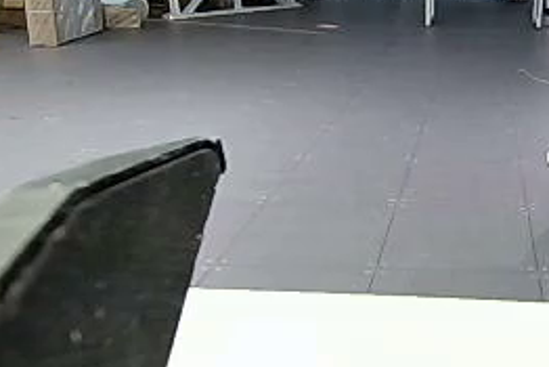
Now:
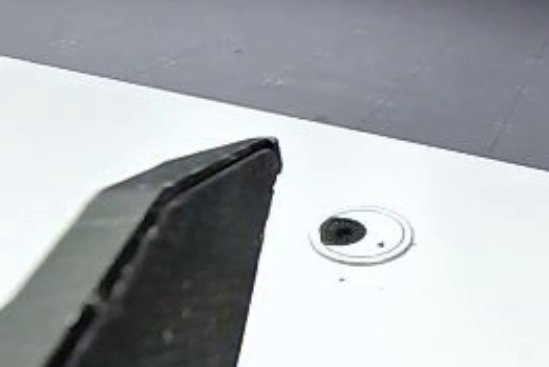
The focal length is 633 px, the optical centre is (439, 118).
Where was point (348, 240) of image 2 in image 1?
out of view
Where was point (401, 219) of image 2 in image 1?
out of view
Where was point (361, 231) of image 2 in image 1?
out of view
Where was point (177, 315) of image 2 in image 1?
on the gripper
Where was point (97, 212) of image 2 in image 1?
on the gripper
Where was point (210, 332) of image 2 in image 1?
on the gripper
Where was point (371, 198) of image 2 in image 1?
out of view
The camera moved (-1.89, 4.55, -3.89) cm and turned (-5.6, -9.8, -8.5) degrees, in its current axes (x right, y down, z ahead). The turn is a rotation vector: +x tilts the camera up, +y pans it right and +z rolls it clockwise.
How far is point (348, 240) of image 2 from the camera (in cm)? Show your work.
Match in image 1: out of view, so can't triangulate
Estimated depth ≈ 36.4 cm
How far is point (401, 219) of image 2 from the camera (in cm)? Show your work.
Match in image 1: out of view, so can't triangulate
Estimated depth ≈ 39.0 cm
